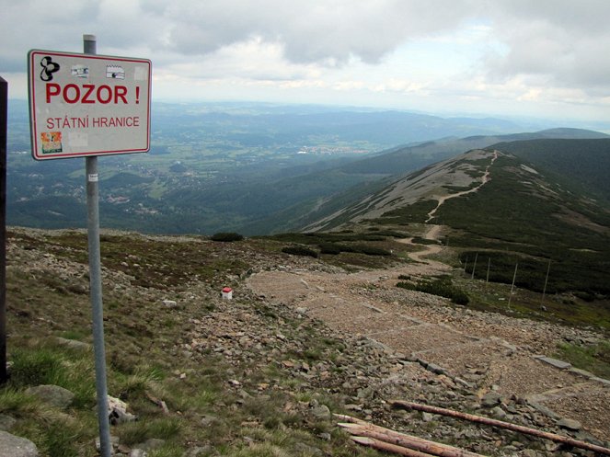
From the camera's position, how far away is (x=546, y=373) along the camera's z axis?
45.4ft

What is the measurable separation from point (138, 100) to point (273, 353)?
9656 mm

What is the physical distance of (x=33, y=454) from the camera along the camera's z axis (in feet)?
15.1

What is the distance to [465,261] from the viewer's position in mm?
44656

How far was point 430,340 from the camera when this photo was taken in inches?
623

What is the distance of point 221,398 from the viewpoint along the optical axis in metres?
8.70

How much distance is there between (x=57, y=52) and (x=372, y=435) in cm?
837

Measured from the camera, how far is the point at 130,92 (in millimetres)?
4367

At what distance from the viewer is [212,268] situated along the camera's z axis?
23.2m

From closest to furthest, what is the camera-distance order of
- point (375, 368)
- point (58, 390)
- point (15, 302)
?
1. point (58, 390)
2. point (15, 302)
3. point (375, 368)

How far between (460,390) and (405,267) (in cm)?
2543

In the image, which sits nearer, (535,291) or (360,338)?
(360,338)

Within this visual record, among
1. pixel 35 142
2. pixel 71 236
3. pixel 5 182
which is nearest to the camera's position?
pixel 35 142

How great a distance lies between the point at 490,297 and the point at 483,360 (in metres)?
17.3

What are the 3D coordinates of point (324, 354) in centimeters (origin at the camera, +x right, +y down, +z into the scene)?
(62, 405, 1333)

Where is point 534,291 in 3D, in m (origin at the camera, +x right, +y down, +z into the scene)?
(19.70, 5.38, 35.66)

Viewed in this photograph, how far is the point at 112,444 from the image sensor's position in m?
5.68

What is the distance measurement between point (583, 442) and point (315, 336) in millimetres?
8237

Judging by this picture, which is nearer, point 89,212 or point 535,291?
point 89,212

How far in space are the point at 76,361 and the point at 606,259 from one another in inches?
2632

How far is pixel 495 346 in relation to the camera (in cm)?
1584

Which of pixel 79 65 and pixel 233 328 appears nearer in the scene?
pixel 79 65

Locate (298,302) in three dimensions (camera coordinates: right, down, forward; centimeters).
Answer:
(-30, 341, 1922)
